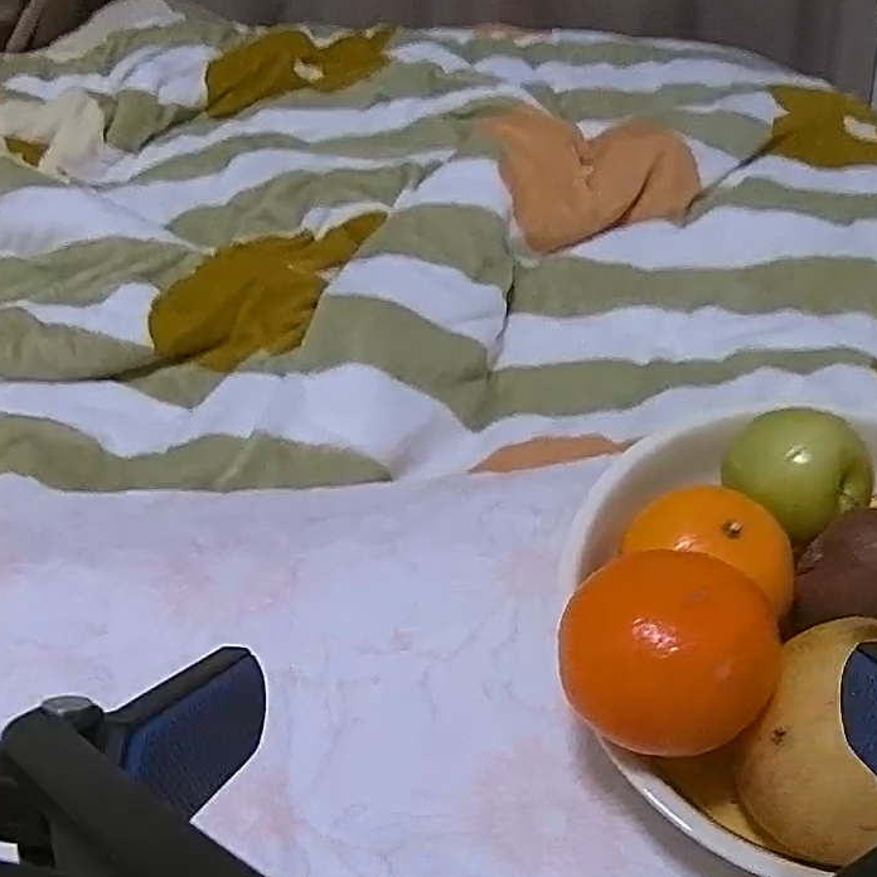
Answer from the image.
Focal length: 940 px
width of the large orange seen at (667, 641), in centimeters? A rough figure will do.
6 cm

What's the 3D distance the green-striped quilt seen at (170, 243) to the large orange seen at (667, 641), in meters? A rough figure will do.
0.66 m

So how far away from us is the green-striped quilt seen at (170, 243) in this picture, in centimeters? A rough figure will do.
75 cm

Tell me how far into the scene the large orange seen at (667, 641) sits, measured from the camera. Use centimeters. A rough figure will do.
24 cm

